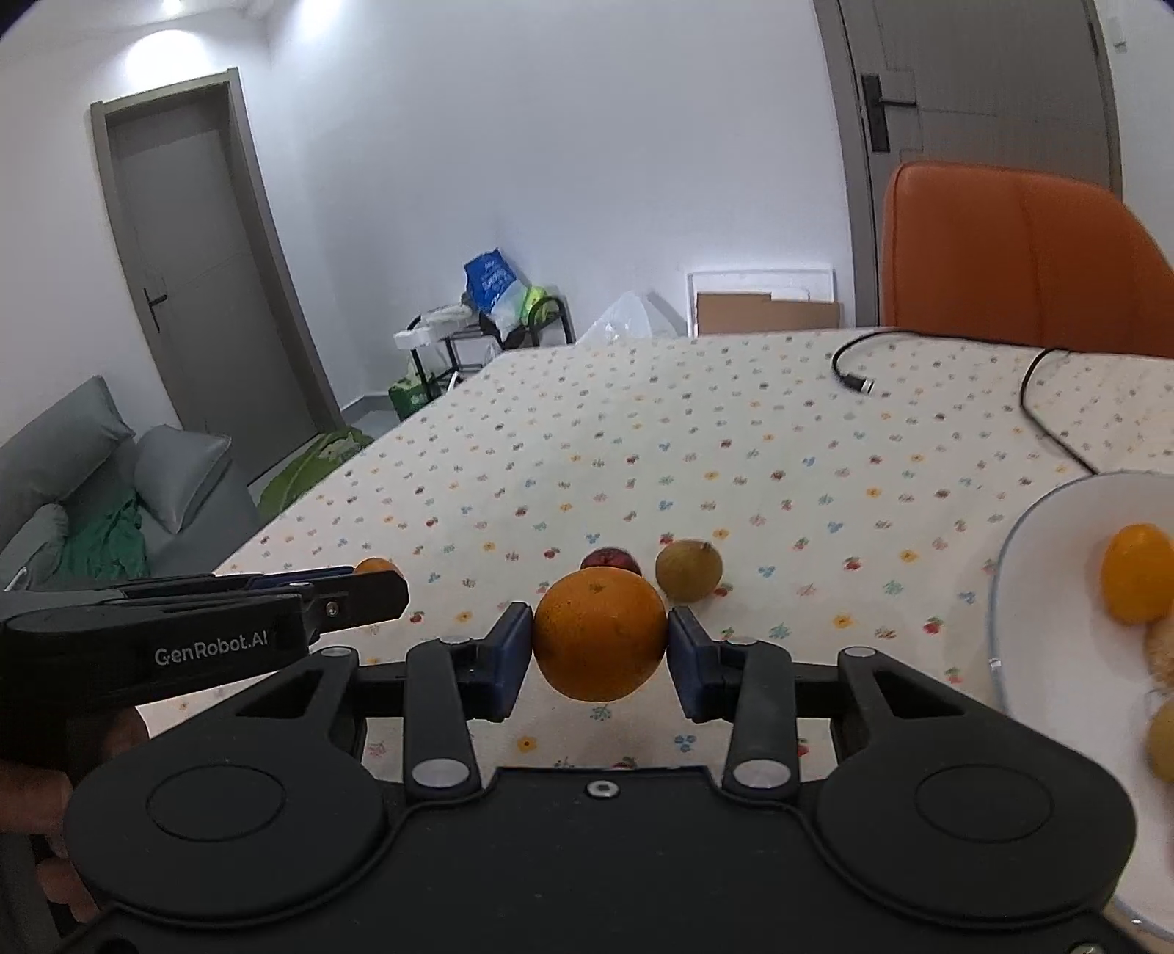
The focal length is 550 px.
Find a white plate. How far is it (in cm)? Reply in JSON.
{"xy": [1041, 660], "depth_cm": 13.2}
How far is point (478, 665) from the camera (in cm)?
9.9
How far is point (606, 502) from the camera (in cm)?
29.9
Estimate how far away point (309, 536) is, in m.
0.332
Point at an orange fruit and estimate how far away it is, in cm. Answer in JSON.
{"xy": [601, 624], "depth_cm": 12.0}
